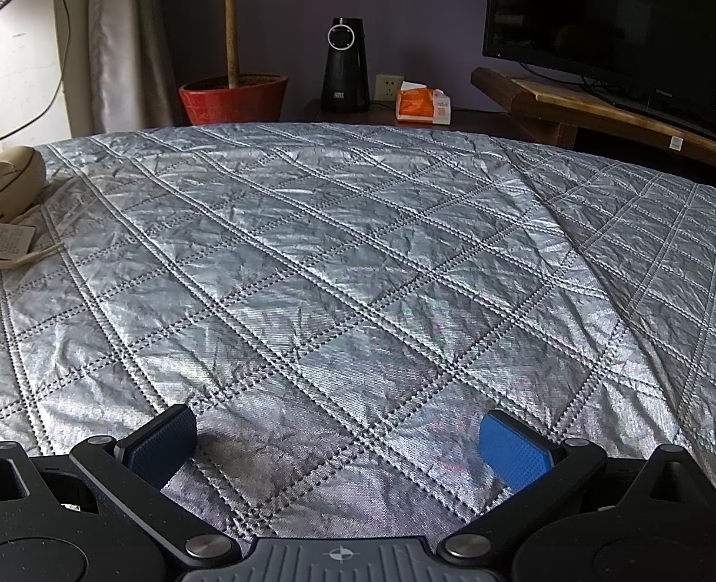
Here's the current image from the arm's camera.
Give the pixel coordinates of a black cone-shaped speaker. 345,63
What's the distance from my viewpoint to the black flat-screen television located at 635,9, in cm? 79.7 centimeters.
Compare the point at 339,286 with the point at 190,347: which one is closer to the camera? The point at 190,347.
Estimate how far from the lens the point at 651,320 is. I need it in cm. 21.7 centimeters.
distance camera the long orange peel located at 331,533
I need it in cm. I can't find the long orange peel in this picture.
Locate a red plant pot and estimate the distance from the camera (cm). 233,96, 86.1 centimeters
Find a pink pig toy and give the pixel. I can't see the pink pig toy here.
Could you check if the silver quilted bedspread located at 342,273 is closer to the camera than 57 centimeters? Yep.
